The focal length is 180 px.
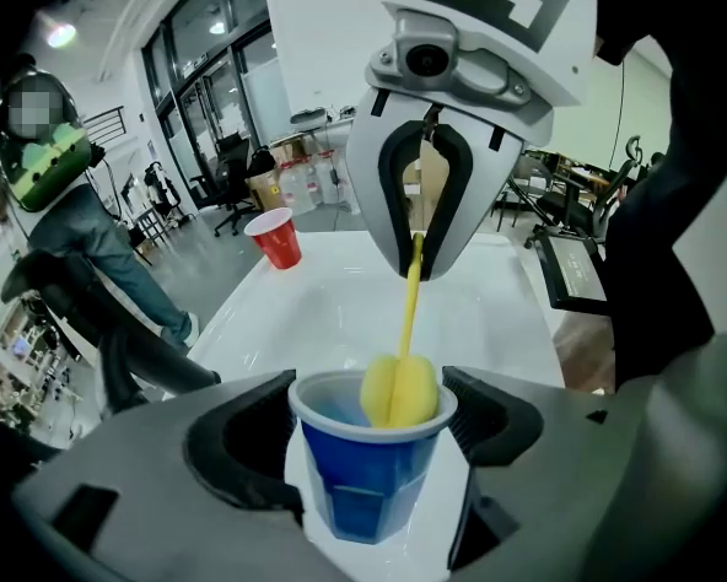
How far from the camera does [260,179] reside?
5.375 ft

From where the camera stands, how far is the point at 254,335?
0.701 feet

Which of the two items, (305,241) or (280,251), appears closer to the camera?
(280,251)

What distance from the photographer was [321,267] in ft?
0.94

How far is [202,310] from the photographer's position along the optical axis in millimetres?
1145

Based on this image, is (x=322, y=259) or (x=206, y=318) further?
(x=206, y=318)

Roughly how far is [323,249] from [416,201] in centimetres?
190.0

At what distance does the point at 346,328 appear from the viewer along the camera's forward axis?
0.724 ft

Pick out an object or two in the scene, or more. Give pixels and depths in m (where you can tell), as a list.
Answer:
- yellow sponge-headed brush (400, 389): 0.083 m
- blue plastic cup (348, 480)

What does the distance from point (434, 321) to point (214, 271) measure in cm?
187.2

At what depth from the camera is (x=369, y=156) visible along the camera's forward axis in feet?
0.30

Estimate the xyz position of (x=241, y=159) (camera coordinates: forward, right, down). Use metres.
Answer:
(1.626, -1.419, -1.497)

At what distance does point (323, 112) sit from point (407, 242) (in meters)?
1.83

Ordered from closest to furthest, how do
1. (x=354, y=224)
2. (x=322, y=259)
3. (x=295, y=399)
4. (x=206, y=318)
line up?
1. (x=295, y=399)
2. (x=322, y=259)
3. (x=206, y=318)
4. (x=354, y=224)

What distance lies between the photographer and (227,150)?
1641 millimetres

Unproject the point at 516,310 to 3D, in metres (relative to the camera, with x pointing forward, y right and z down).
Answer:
(0.181, 0.181, 0.024)

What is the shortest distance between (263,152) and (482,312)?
7.787 ft

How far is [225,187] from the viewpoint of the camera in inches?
63.97
